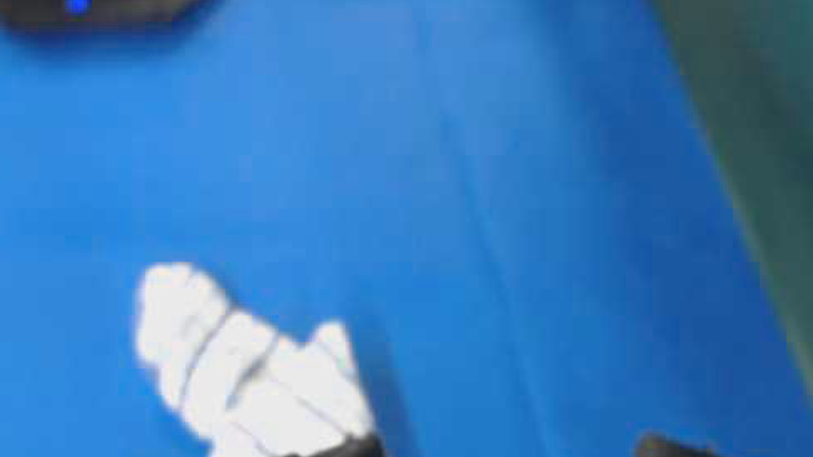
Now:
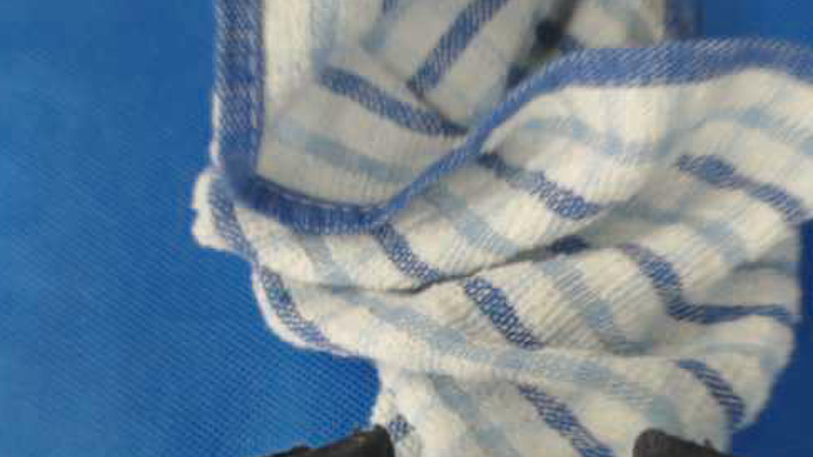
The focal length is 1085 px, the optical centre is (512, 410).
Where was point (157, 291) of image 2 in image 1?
out of view
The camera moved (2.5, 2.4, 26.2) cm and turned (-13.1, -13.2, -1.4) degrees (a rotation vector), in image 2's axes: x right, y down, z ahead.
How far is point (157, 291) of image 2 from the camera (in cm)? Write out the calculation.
In image 1: out of view, so can't triangulate
Depth ≈ 22.7 cm
